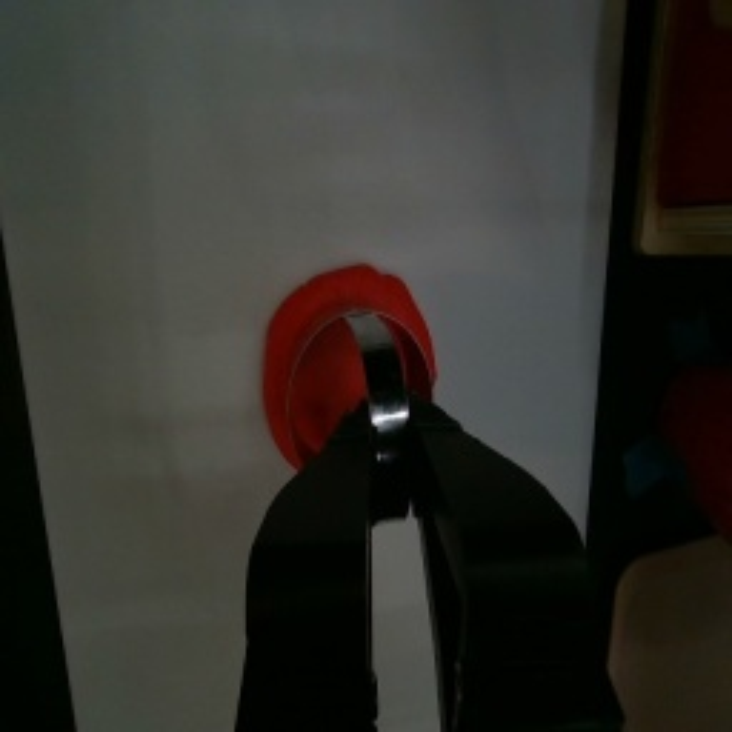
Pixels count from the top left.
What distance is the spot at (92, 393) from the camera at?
Close to 0.198 m.

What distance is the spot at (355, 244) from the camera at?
Close to 0.210 m.

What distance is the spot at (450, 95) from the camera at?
Close to 0.207 m.

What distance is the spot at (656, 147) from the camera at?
Close to 0.226 m.

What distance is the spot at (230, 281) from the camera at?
Close to 0.202 m.

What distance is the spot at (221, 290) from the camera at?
Close to 0.202 m.

